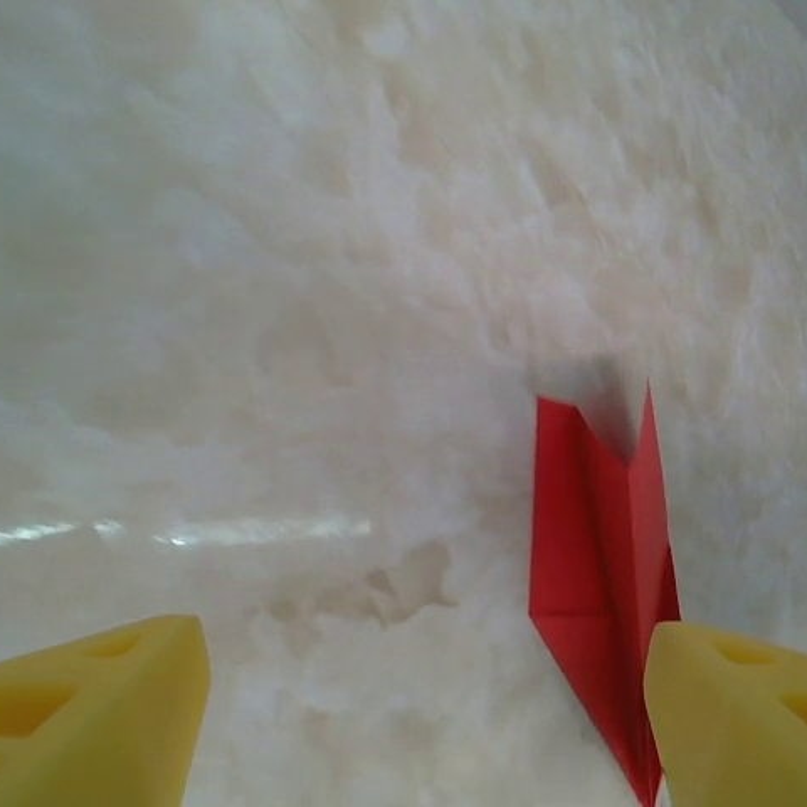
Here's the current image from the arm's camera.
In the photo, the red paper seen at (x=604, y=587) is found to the right of the gripper.
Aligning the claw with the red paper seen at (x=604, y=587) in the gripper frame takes 3.2 inches to the right and 5.4 inches down.
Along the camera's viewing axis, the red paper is 12.1 inches out.
